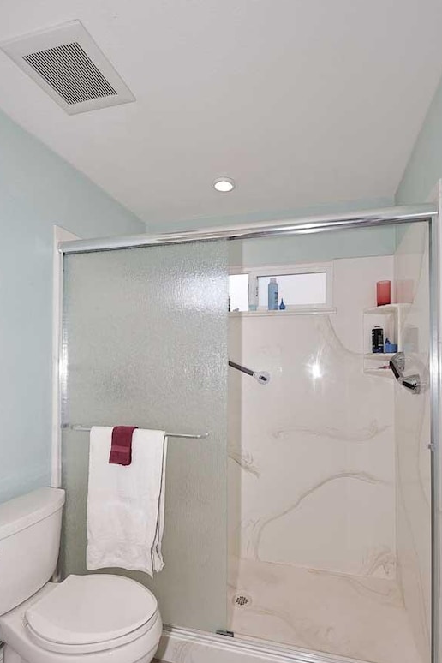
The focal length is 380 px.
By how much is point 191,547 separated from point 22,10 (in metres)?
1.97

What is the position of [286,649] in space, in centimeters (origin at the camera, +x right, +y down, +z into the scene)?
(27, 130, 142)

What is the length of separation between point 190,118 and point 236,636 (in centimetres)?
219

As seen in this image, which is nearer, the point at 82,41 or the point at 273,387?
the point at 82,41

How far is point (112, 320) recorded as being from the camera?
1842 mm

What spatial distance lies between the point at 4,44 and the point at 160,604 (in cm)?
220

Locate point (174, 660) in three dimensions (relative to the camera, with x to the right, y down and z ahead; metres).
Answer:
(-0.20, 1.42, 1.53)

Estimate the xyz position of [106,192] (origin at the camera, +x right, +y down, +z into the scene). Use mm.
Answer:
(-653, -790, 2298)

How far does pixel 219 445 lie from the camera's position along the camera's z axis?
1.61m

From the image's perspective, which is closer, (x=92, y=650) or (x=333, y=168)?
(x=92, y=650)

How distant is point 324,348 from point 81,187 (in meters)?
1.62

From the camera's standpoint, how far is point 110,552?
5.21 feet

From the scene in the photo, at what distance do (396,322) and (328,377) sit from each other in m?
0.50

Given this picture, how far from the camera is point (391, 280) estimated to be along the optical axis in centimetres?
220

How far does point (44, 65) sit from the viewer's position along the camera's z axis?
4.53 ft

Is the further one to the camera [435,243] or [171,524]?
[171,524]

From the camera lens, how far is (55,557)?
1.50 meters

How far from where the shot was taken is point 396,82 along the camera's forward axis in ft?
4.61

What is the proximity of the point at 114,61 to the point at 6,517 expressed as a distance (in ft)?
5.33

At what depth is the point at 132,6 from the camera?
1.18 meters

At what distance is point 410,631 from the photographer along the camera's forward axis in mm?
1583

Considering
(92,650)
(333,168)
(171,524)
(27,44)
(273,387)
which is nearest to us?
(92,650)

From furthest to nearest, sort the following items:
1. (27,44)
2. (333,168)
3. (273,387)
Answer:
(273,387) → (333,168) → (27,44)
